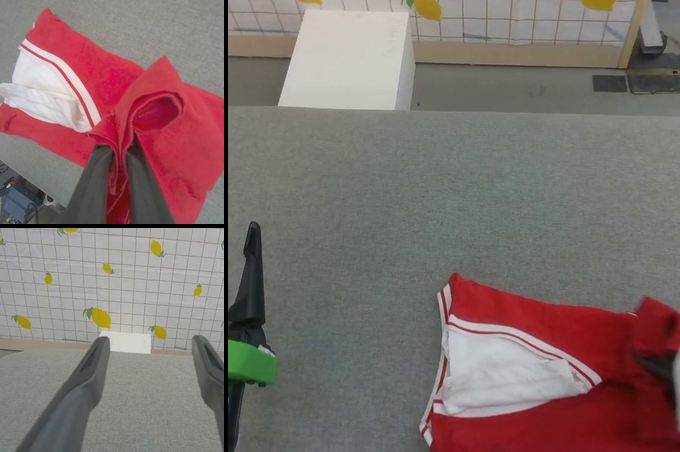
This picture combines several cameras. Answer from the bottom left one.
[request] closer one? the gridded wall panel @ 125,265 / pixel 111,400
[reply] pixel 111,400
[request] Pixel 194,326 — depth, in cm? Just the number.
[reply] 89.6
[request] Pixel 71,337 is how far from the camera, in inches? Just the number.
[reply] 40.2
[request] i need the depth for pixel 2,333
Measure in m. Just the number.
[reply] 1.069
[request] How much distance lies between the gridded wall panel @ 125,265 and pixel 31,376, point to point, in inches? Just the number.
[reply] 22.8
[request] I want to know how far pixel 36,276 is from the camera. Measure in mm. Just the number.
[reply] 892
